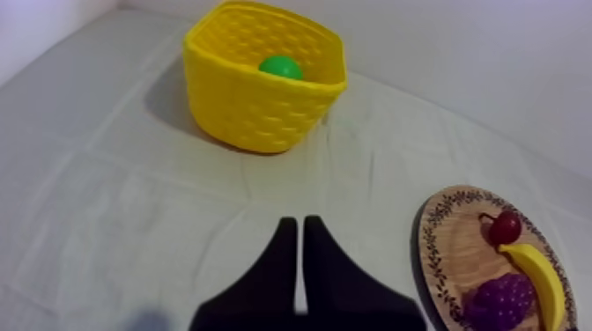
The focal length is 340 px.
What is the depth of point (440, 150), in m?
0.57
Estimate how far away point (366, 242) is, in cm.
37.5
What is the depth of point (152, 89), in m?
0.45
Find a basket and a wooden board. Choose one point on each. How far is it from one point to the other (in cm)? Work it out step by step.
Basket: pixel (257, 108), depth ≈ 36.4 cm
Wooden board: pixel (461, 260), depth ≈ 38.6 cm
Gap in the image plane ≈ 31.0 cm
Depth gap = 38.6 - 36.4 = 2.2 cm
Total distance = √(gap in the image plane² + depth gap²) = √(31.0² + 2.2²) = 31.1 cm
